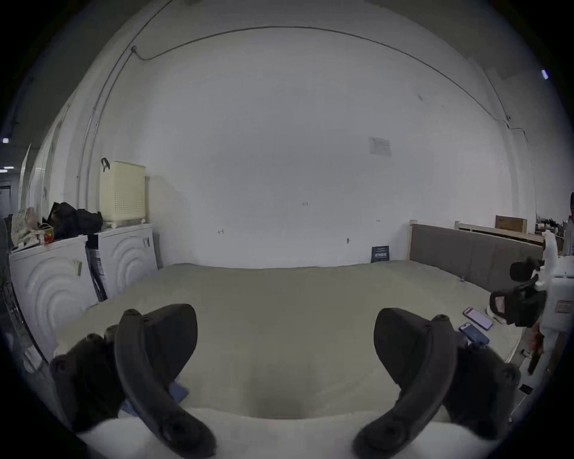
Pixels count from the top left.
In camera coordinates, pixel (338, 234) has a depth of 1263 millimeters.
The camera is separated from pixel (287, 356) by 393 millimeters.
Pixel (287, 356) lies at a distance from pixel (235, 356) of about 147 millimeters.
Checking pixel (202, 359) against pixel (334, 223), the farther from the camera turns out to be pixel (334, 223).
Pixel (235, 356) has a depth from the camera of 381 millimeters.
